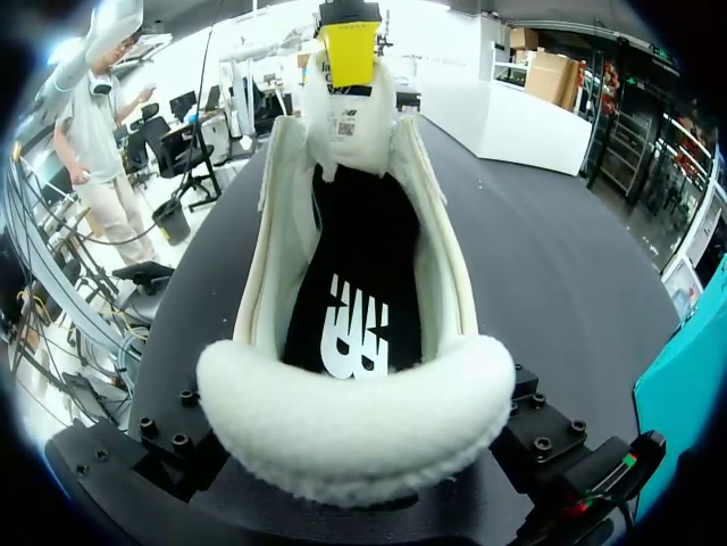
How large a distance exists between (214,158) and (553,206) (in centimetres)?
219.6

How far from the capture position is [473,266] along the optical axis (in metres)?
0.183

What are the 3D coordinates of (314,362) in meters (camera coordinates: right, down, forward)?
(-0.021, 0.039, 0.093)

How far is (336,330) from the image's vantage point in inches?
4.10

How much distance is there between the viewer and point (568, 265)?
18.2 cm

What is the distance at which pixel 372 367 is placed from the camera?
0.308 feet

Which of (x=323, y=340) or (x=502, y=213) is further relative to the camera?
(x=502, y=213)

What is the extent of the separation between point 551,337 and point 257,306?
188mm

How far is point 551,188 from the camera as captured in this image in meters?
0.304

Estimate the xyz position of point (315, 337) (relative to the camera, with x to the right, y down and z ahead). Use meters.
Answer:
(-0.022, 0.030, 0.101)

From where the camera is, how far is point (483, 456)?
87 mm

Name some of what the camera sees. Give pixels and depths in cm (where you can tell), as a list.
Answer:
- shoe tongue (344, 126)
- black insole (358, 330): 10.5 cm

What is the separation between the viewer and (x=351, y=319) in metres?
0.108

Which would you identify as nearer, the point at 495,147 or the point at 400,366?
the point at 400,366

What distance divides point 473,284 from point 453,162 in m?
0.251

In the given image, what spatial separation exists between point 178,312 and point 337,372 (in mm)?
157

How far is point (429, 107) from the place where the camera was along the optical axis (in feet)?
1.693

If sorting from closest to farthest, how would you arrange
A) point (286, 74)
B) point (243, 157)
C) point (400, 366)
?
1. point (400, 366)
2. point (243, 157)
3. point (286, 74)
